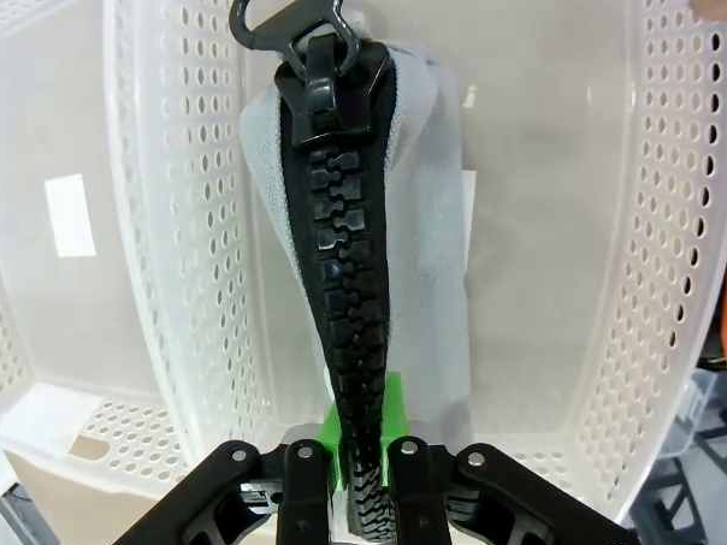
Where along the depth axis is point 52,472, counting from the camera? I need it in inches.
8.2 in
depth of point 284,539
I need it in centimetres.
7.0 cm
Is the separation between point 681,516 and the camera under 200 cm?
Yes
